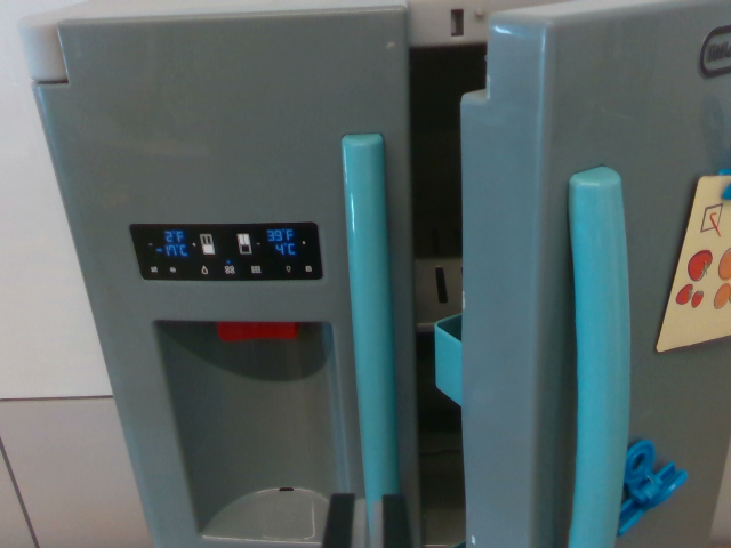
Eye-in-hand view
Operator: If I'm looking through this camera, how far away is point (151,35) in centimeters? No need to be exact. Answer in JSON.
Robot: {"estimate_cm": 29}
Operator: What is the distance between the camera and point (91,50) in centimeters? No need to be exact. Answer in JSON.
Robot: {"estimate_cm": 29}
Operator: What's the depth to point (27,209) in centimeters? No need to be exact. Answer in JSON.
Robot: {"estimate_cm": 61}
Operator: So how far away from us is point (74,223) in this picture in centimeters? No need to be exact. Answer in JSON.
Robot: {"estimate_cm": 32}
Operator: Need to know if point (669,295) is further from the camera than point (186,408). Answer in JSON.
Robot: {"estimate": false}
